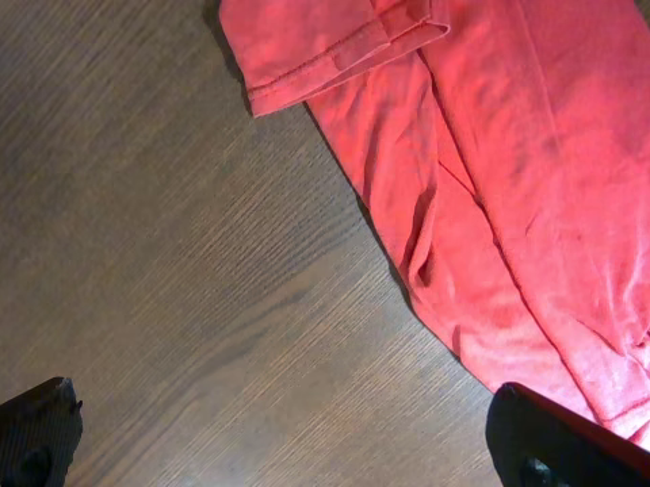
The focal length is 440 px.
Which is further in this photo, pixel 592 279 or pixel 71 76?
pixel 592 279

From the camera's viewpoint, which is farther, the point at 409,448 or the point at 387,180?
the point at 409,448

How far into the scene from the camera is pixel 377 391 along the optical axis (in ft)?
1.005

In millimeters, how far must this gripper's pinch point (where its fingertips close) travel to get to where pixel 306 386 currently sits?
213

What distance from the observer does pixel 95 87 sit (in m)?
0.241

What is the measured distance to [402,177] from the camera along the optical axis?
27.2cm

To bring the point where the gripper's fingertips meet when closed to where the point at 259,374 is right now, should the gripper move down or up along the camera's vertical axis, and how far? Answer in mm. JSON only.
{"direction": "down", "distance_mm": 53}

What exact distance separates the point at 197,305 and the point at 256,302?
3.8cm

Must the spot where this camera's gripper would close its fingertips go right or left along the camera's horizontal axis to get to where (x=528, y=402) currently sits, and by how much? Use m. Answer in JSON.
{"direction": "right", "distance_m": 0.047}

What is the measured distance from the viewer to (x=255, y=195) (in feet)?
0.877

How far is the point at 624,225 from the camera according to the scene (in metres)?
0.296

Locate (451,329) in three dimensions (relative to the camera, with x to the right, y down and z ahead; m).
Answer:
(0.082, 0.056, 0.297)

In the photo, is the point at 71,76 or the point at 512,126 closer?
the point at 71,76

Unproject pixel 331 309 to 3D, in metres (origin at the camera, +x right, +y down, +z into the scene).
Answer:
(0.003, 0.043, 0.289)

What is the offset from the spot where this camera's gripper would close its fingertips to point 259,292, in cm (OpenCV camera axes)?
(-3.3, -0.3, 18.6)

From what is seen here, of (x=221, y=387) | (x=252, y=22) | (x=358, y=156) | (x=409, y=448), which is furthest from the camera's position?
(x=409, y=448)

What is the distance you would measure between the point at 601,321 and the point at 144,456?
1.064 ft

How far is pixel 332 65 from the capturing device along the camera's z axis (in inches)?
9.65

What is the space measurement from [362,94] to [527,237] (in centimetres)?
13.8

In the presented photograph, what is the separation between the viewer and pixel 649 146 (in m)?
0.286

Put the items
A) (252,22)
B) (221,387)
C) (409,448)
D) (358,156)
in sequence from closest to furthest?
(252,22), (358,156), (221,387), (409,448)

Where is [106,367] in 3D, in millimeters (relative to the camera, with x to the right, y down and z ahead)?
(-144, 81, 275)

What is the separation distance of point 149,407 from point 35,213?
5.74 inches

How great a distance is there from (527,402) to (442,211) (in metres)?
0.204

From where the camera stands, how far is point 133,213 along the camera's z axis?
25.8 centimetres

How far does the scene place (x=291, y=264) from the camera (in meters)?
0.279

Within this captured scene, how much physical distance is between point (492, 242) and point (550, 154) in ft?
0.206
